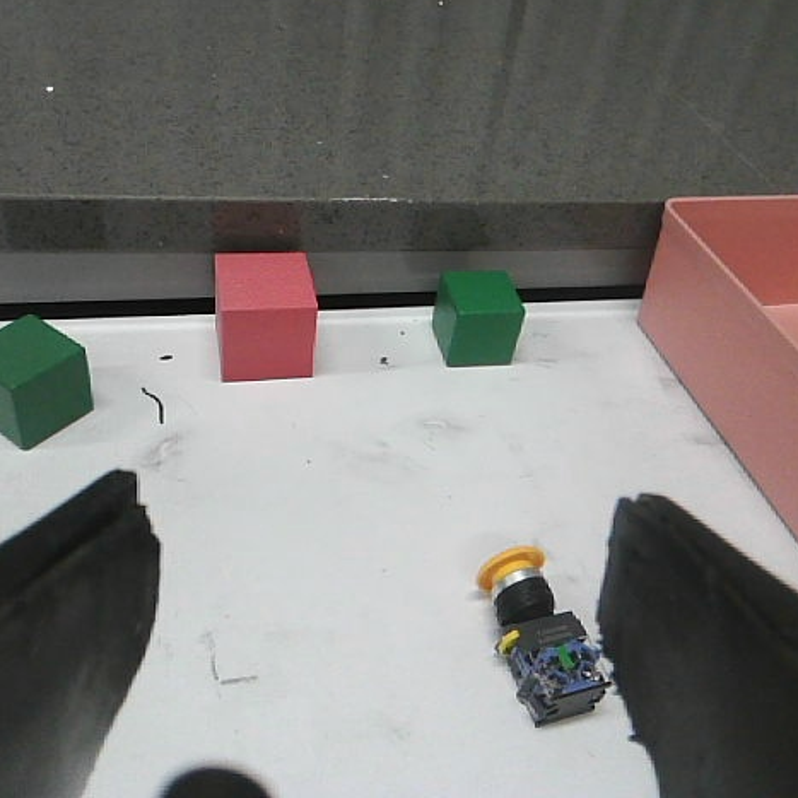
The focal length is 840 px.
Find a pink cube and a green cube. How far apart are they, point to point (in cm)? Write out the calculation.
Pink cube: at (265, 294), depth ~ 52.3 cm
Green cube: at (26, 371), depth ~ 46.1 cm
Offset across the image ~ 12.9 cm
Depth offset = 52.3 - 46.1 = 6.2 cm
Distance = sqrt(offset across the image**2 + depth offset**2) = sqrt(12.9**2 + 6.2**2) = 14.3 cm
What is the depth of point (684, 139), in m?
0.703
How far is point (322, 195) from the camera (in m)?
0.557
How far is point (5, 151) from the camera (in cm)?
54.5
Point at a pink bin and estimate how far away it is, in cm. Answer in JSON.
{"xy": [793, 310], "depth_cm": 69.0}
